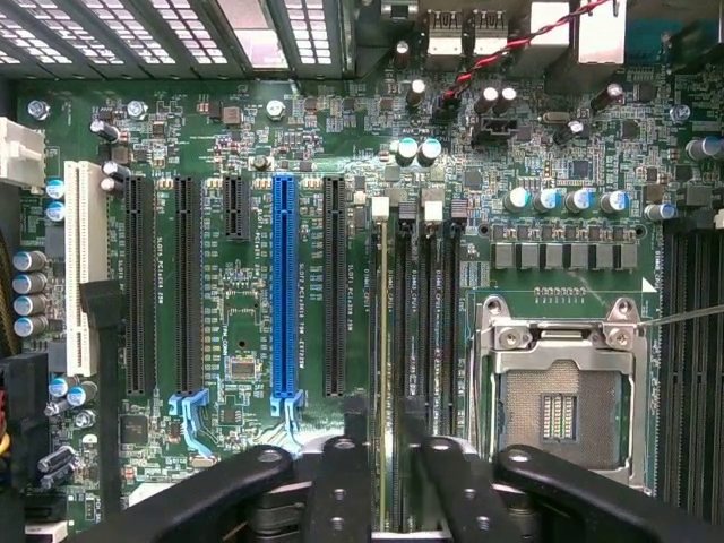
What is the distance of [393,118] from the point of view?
18.9 cm

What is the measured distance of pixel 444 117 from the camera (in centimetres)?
18.4

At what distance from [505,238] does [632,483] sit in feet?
0.39

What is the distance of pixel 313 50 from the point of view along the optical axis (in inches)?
6.50

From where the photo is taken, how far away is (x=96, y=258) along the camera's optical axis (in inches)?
7.14

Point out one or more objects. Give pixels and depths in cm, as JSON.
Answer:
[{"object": "green motherboard", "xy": [243, 327], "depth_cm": 19.2}]

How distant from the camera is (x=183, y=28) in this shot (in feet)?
0.49

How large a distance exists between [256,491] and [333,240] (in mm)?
113

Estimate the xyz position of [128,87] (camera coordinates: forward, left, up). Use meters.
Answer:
(0.189, 0.100, 0.081)

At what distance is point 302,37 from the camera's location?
15.6 cm

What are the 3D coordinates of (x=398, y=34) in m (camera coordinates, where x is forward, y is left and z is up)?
(0.178, -0.015, 0.098)

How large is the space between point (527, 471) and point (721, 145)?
173 millimetres

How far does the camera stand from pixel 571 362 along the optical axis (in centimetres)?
18.8

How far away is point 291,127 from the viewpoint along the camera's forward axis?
0.19 meters

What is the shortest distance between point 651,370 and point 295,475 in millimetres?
170
